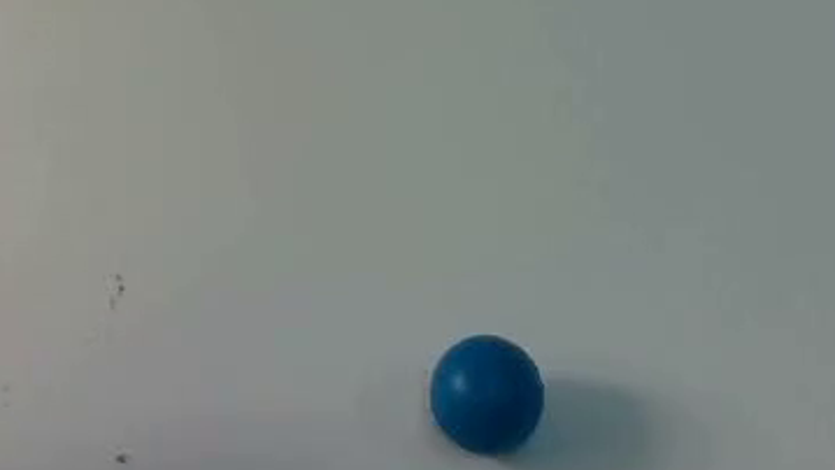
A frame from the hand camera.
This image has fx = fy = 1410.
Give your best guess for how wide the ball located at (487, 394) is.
Approximately 4 cm.
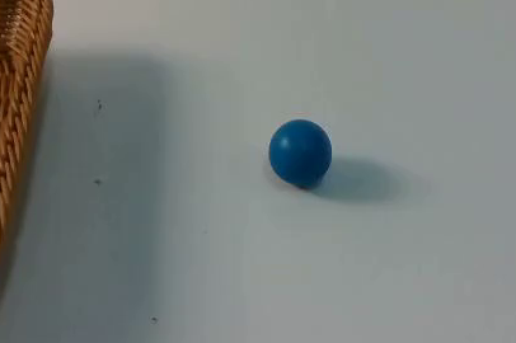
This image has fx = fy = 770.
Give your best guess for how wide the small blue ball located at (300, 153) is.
Approximately 4 cm.
